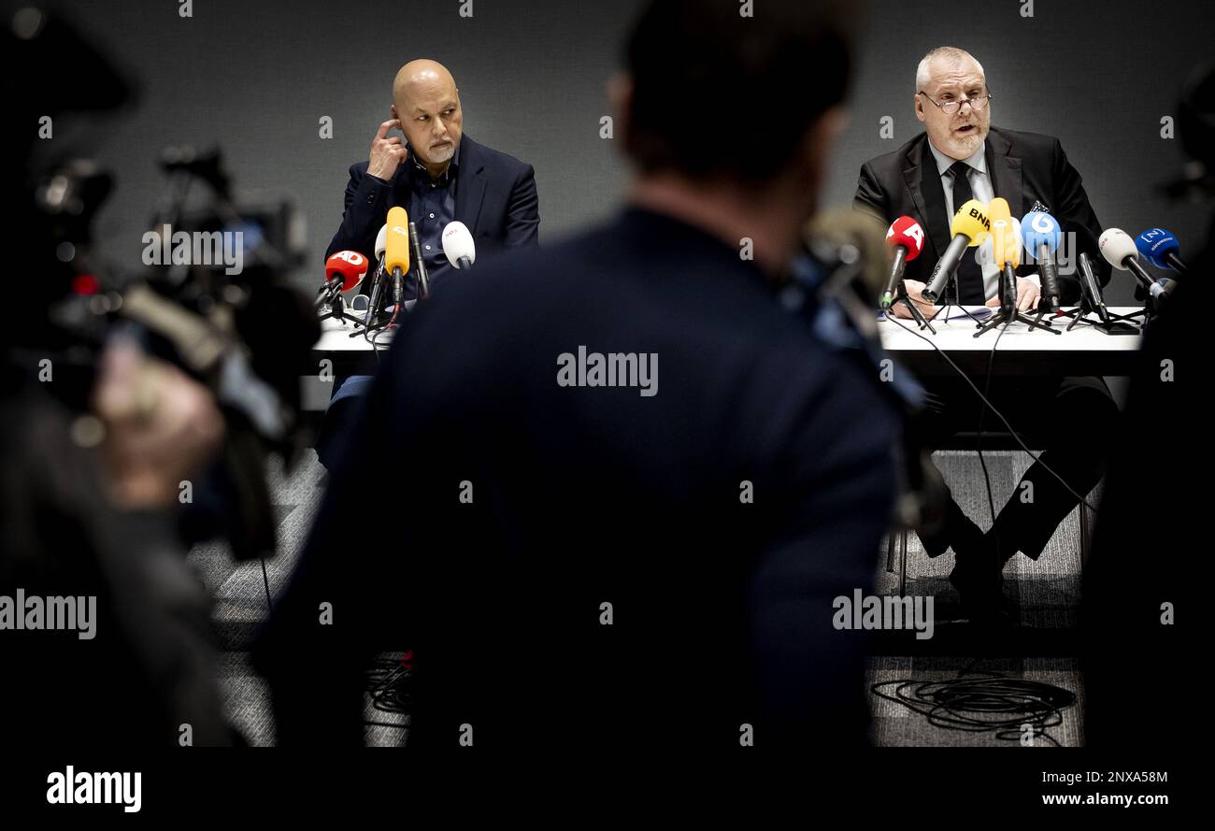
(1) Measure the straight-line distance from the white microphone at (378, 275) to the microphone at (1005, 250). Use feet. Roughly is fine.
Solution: 4
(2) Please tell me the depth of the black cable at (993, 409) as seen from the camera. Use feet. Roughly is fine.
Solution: 12
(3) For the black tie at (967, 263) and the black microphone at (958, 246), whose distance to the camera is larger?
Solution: black tie
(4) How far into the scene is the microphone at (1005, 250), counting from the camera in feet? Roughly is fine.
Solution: 12
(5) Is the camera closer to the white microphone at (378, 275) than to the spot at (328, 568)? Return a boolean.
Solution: false
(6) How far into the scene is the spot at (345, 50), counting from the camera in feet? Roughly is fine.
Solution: 18
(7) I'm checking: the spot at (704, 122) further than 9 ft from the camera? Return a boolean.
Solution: false
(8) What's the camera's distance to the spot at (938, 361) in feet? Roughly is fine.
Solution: 12
